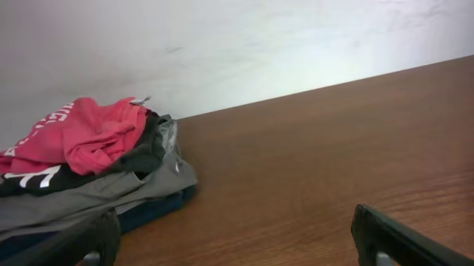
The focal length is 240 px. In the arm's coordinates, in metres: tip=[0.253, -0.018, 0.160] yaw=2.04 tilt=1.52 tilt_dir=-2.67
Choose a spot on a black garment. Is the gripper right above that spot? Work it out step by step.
Black garment: at (141, 161)
Spot straight below the gripper: below the picture
Offset right in the picture ~ -0.143 m
Offset up in the picture ~ 0.190 m
Picture right, in the arm's axes = (cos(yaw), sin(yaw)) = (cos(2.04), sin(2.04)) = (-0.452, 0.892)
Picture up, in the arm's axes = (-sin(yaw), cos(yaw)) = (-0.892, -0.452)
Move = offset right * picture right + offset up * picture up = -0.143 * (-0.452, 0.892) + 0.190 * (-0.892, -0.452) = (-0.105, -0.213) m
Goal = tip + move = (0.253, -0.018) + (-0.105, -0.213) = (0.148, -0.231) m
Length of the move = sqrt((-0.105)**2 + (-0.213)**2) = 0.237 m
Lined up (within 0.02 m)? 0.237 >= 0.02, so no
